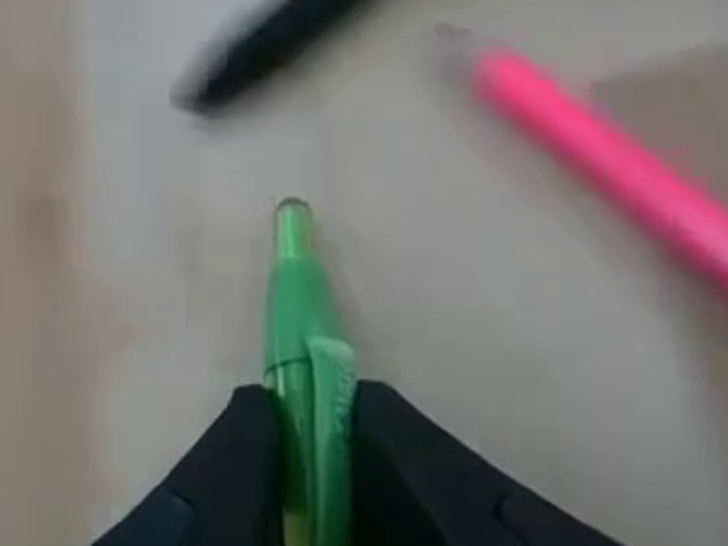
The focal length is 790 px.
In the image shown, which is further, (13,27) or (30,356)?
(13,27)

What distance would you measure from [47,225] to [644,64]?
0.104m

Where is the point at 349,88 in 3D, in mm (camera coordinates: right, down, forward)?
(-3, -31, 135)

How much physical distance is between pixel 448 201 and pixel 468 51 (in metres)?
0.027

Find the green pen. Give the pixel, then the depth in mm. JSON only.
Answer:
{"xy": [298, 370], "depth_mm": 104}

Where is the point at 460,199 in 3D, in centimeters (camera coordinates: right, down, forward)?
(1.4, -1.1, 12.4)

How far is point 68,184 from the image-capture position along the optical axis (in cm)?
14.1

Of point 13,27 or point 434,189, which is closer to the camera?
point 434,189

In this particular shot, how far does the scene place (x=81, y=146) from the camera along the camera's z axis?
14.3 centimetres

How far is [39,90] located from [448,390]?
0.101m

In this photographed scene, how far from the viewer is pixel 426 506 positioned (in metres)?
0.073

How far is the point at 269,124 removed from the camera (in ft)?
0.447

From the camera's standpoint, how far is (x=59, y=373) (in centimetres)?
12.7

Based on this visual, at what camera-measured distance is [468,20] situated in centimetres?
13.5

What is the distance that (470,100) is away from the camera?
0.130 meters

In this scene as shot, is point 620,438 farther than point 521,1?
No

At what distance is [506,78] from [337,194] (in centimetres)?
3.1

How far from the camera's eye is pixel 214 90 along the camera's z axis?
138 millimetres
